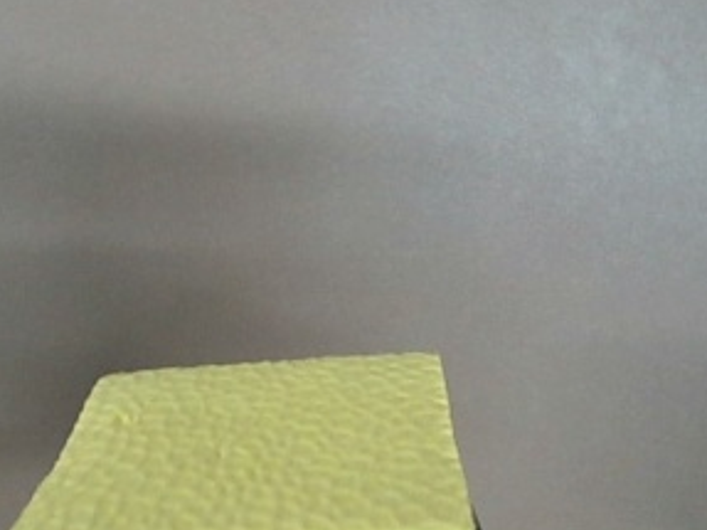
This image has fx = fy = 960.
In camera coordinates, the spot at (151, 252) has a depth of 34 cm.
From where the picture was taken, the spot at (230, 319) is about 34 cm away.
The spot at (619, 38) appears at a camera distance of 32 cm.
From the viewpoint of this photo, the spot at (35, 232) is 33 cm away.
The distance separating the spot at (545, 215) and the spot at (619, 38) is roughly 7 cm.
